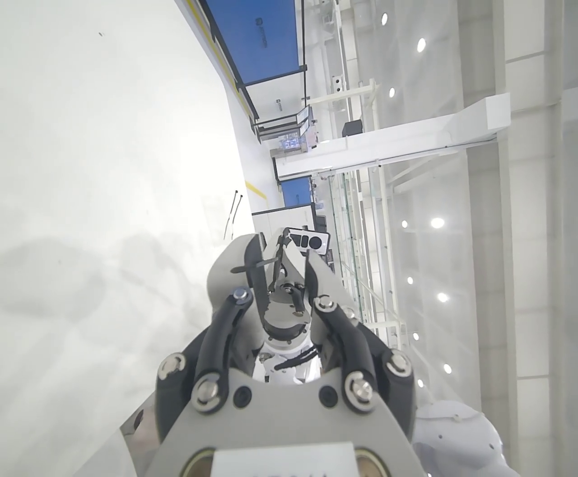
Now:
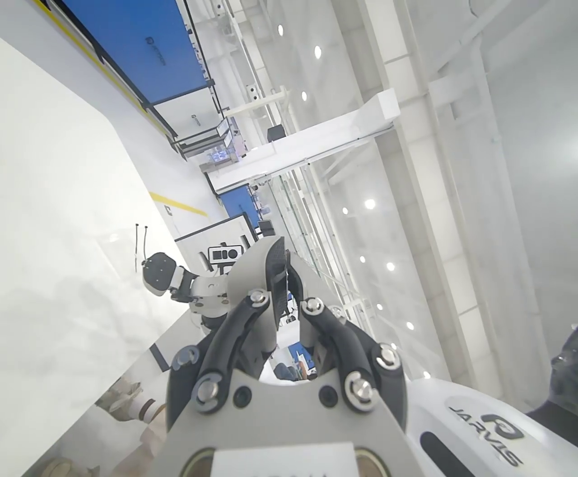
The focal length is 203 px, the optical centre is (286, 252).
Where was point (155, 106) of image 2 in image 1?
[247, 87]
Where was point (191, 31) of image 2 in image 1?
[300, 15]
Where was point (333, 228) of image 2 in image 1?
[388, 240]
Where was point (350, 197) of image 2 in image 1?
[415, 210]
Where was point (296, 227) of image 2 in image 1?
[346, 229]
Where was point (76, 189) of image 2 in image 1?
[193, 144]
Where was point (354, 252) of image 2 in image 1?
[402, 271]
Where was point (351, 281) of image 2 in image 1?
[392, 300]
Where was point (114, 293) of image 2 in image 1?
[207, 256]
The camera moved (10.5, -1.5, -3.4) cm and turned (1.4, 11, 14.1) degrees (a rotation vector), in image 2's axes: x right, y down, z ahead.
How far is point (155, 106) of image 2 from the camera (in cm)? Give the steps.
Match in image 1: (247, 87)
Lens distortion: small
Corrected for the turn = (247, 87) rotated by (-1.4, -11, -14.1) degrees = (164, 103)
Shift in x = 164 - 155 = 9 px, too small to triangulate
Depth by eye ≈ 238.0 cm
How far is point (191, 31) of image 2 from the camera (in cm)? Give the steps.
Match in image 1: (300, 15)
Lens distortion: too large to triangulate
Depth by eye ≈ 181.6 cm
